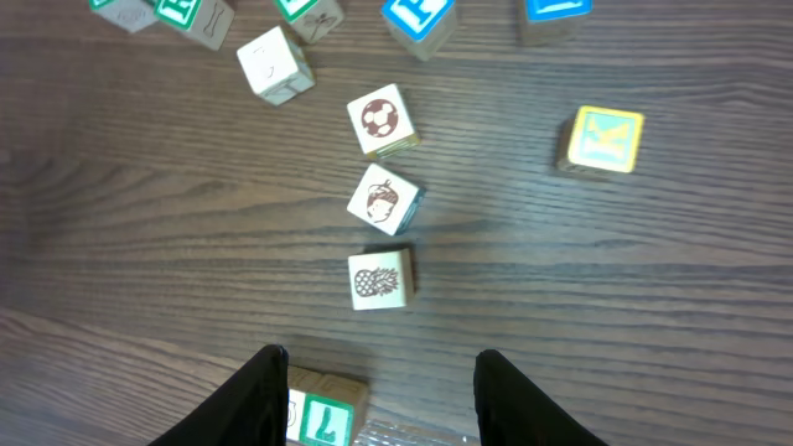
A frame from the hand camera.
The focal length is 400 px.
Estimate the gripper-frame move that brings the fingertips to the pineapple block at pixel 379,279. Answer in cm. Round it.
It's 1 centimetre left, 5 centimetres down and 11 centimetres forward.
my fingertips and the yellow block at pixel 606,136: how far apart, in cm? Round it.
Approximately 16 centimetres.
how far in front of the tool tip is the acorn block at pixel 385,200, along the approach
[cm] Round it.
Around 13 centimetres to go.
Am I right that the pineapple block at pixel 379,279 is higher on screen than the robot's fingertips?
Yes.
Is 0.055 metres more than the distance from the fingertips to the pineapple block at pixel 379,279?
no
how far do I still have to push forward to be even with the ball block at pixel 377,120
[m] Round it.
About 0.15 metres, forward only.
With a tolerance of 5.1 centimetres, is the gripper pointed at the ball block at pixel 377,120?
yes
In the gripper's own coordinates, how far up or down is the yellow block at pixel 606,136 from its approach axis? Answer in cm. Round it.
The up/down offset of the yellow block at pixel 606,136 from the tool axis, in the gripper's own frame, is 3 centimetres up.
